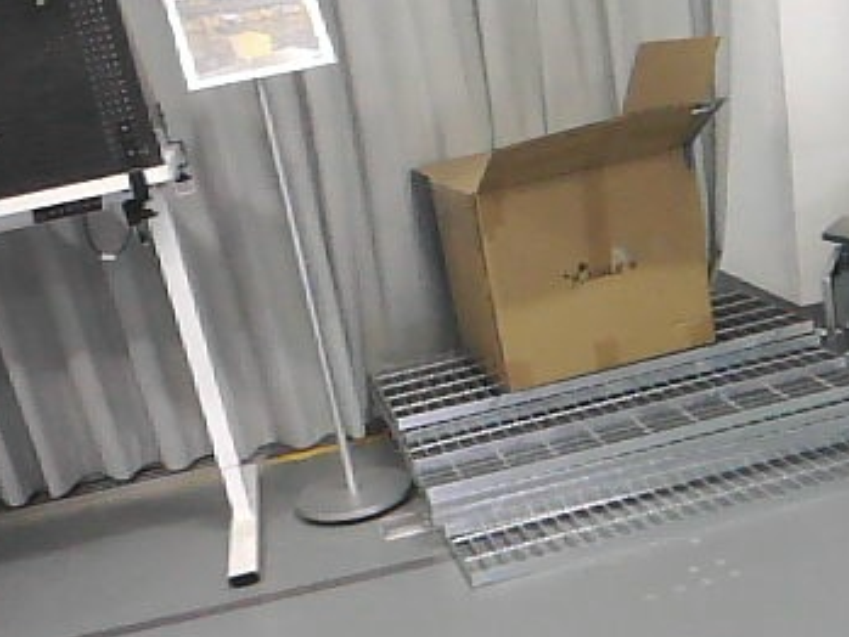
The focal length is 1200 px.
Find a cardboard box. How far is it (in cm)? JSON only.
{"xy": [572, 229], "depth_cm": 252.8}
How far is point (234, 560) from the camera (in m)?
2.51
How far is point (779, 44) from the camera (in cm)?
296.4
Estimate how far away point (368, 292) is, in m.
3.14
